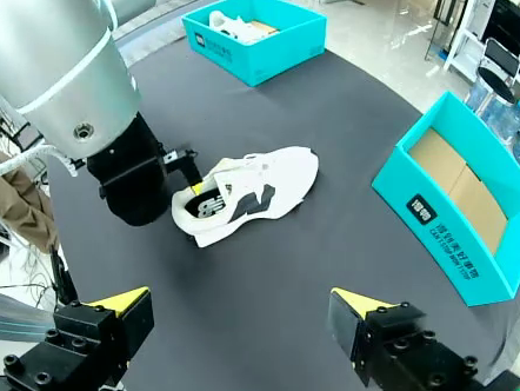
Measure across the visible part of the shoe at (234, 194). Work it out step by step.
True size: about 28.3 cm
Edge pixels: (173, 219), (317, 162)
Size in the image = sqrt((317 - 173)^2 + (219 - 162)^2) = 155 px
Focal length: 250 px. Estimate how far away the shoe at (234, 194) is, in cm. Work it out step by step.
Depth = focal length * true size / size in the image = 250 * 28.3 / 155 = 45.6 cm
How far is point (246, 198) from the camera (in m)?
0.431
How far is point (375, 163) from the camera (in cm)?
48.5
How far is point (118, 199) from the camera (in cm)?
23.0
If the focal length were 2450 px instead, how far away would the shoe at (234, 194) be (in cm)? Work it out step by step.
Depth = focal length * true size / size in the image = 2450 * 28.3 / 155 = 447.3 cm
